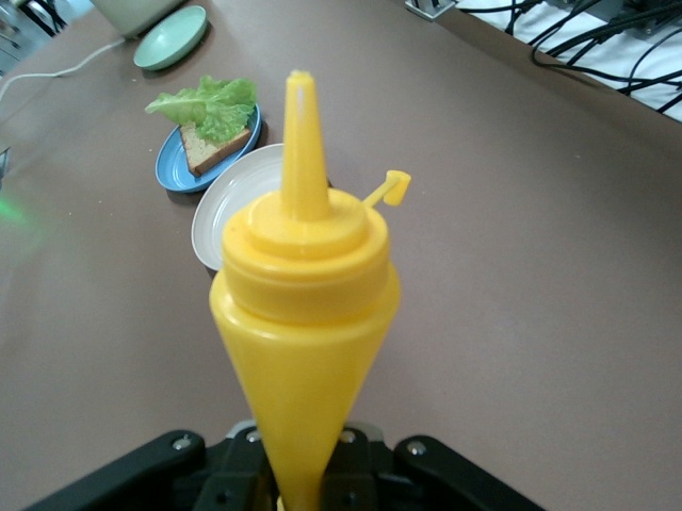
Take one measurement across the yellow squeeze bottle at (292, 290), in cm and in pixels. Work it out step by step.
Real span ≈ 3.9 cm
Endpoints: (222, 263), (388, 327)
Span in the image = √((388 − 222)² + (327 − 263)²) = 178 px
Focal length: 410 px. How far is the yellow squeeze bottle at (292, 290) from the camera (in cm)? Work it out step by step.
Depth = focal length × real span ÷ span in the image = 410 × 3.9 ÷ 178 = 9.0 cm
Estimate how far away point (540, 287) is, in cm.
35.8
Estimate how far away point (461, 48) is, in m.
0.556
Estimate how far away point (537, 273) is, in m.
0.366
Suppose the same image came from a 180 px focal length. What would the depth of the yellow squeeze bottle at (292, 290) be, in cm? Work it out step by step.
Depth = focal length × real span ÷ span in the image = 180 × 3.9 ÷ 178 = 3.9 cm
